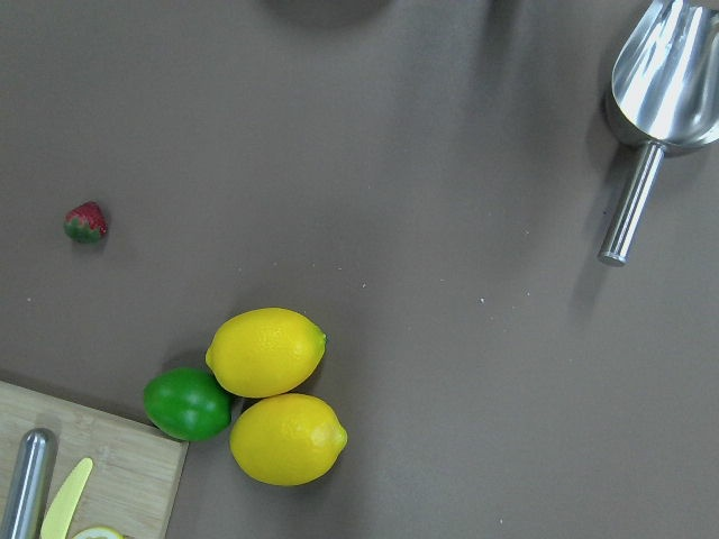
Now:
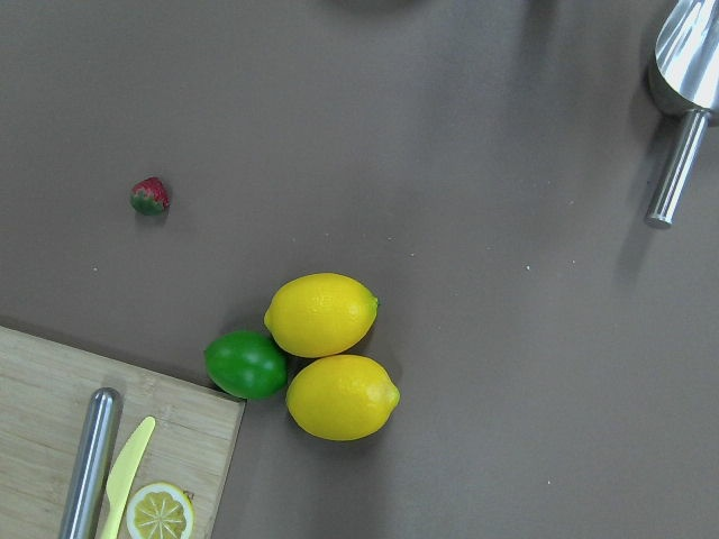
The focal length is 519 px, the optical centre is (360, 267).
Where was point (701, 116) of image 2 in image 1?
[657, 148]
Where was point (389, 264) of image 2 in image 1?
[339, 295]
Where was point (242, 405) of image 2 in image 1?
[184, 446]
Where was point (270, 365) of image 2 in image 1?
[212, 406]
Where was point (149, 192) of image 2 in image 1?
[84, 220]
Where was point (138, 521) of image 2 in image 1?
out of view
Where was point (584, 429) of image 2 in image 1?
[538, 466]
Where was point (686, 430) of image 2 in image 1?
[640, 467]
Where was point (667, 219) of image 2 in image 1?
[621, 257]
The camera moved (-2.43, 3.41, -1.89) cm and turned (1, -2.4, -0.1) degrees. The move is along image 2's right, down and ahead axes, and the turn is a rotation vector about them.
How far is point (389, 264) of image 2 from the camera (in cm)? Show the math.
Match in image 1: (339, 295)
Lens distortion: small
With the camera's turn undone = (339, 295) rotated by (-1, 2.4, 0.1) degrees = (361, 304)
Disparity in y = 304 - 264 = 40 px
Pixels from centre = 304 - 267 = 37 px
Depth = (focal length · move down - pixels from centre · move ahead) / disparity = (519 · 3.41 - 37 · (-1.89)) / 40 = (1769.79 - (-69.93)) / 40 = 1839.72 / 40 = 46.0 cm
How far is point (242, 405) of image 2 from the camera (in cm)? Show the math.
Match in image 1: (184, 446)
Lens distortion: small
With the camera's turn undone = (184, 446) rotated by (-1, 2.4, 0.1) degrees = (207, 453)
Disparity in y = 453 - 405 = 48 px
Pixels from centre = 453 - 267 = 186 px
Depth = (focal length · move down - pixels from centre · move ahead) / disparity = (519 · 3.41 - 186 · (-1.89)) / 48 = (1769.79 - (-351.54)) / 48 = 2121.33 / 48 = 44.2 cm
